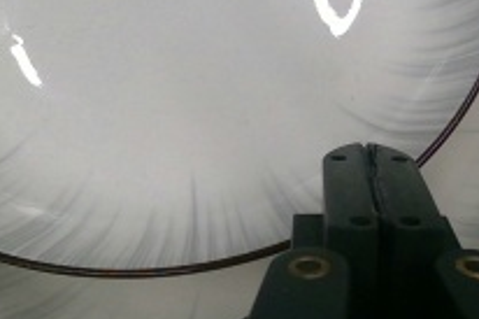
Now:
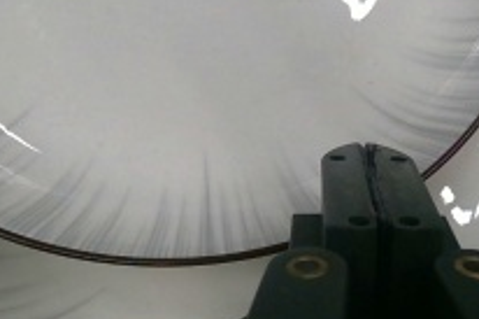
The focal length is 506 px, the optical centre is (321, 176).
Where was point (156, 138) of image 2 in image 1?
[111, 100]
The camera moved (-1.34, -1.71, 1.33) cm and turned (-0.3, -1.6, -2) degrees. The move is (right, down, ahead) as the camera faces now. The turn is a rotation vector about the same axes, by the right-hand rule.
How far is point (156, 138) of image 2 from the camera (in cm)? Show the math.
Same point in image 1: (111, 100)
Lens distortion: small
With the camera's turn undone = (111, 100) rotated by (0.3, 1.6, 2) degrees = (130, 91)
Shift in y = 91 − 138 = -47 px
Pixels from centre = 91 − 176 = -85 px
Depth = (focal length × move down − pixels from centre × move ahead) ÷ shift = (506 × (-1.71) − (-85) × 1.33) ÷ (-47) = (-865.26 − (-113.05)) ÷ (-47) = -752.21 ÷ (-47) = 16.0 cm
